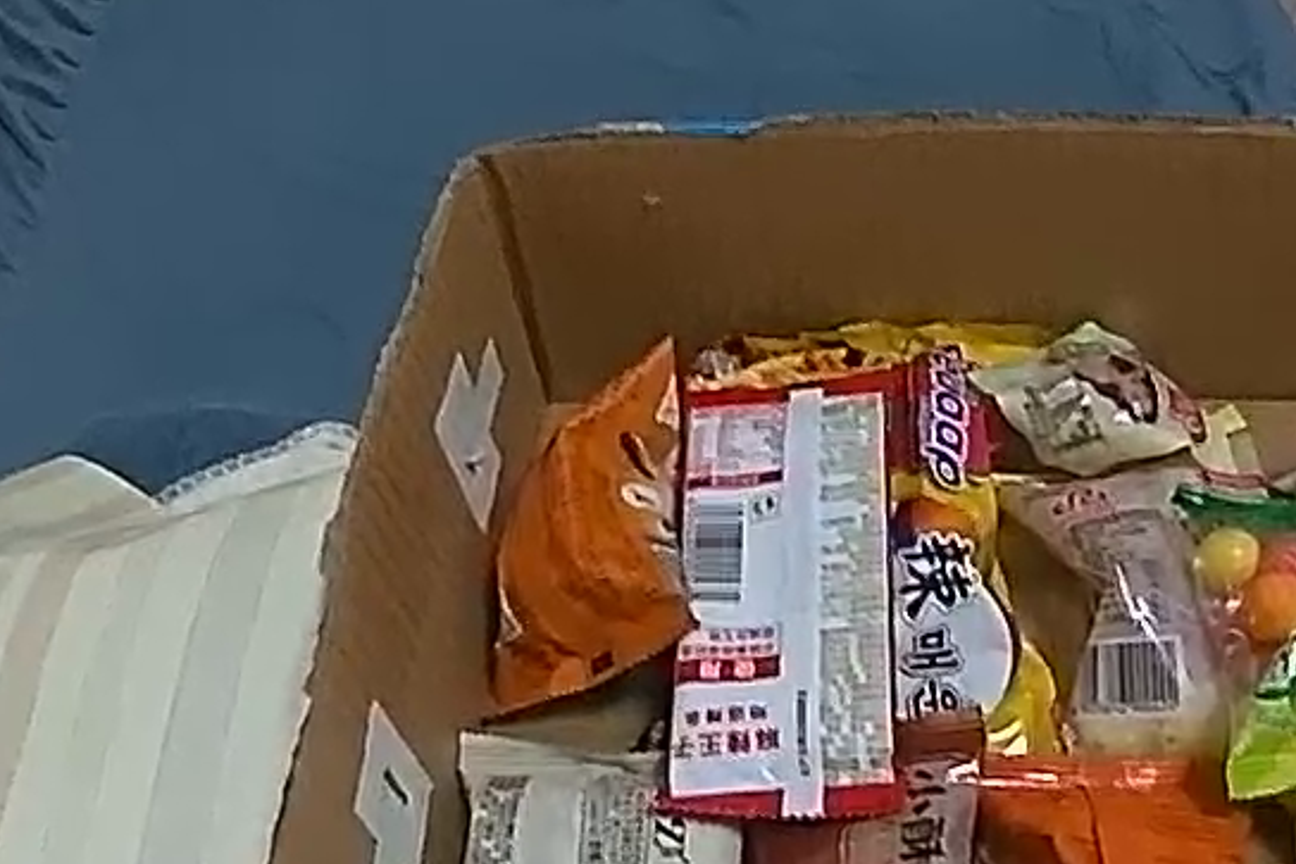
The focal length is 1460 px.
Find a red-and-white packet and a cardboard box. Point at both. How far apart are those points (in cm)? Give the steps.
Red-and-white packet: at (787, 660), depth ≈ 33.2 cm
Cardboard box: at (1263, 263), depth ≈ 36.6 cm
Gap across the image ≈ 17.2 cm
Depth gap = 36.6 - 33.2 = 3.4 cm
Straight-line distance = sqrt(gap across the image^2 + depth gap^2) = sqrt(17.2^2 + 3.4^2) = 17.5 cm
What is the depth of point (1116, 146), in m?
0.343
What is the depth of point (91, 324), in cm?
99.2
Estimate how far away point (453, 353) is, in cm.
35.9
